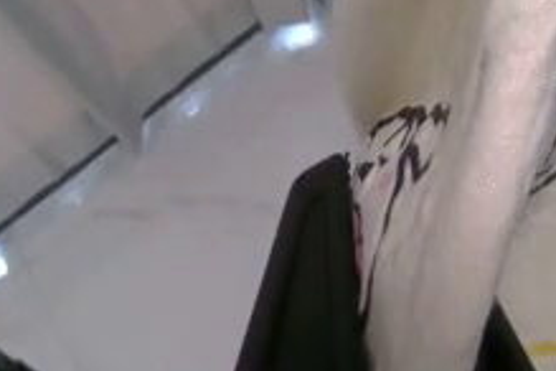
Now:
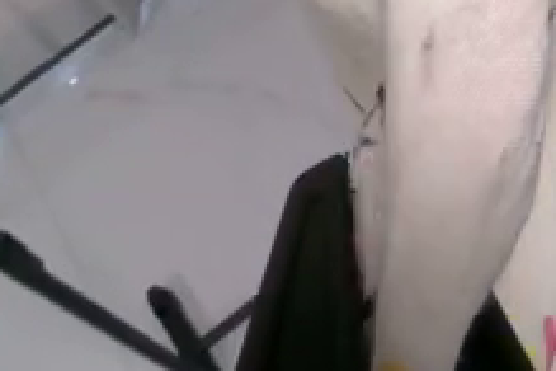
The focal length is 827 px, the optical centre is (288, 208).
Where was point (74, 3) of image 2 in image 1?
[79, 127]
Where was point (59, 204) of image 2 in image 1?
[67, 323]
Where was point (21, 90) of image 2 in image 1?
[29, 210]
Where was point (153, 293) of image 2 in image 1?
out of view
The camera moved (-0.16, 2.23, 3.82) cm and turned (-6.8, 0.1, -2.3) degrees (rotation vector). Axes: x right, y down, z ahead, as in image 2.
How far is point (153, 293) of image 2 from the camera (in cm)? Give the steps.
Match in image 1: out of view, so can't triangulate
Depth by eye ≈ 127.3 cm
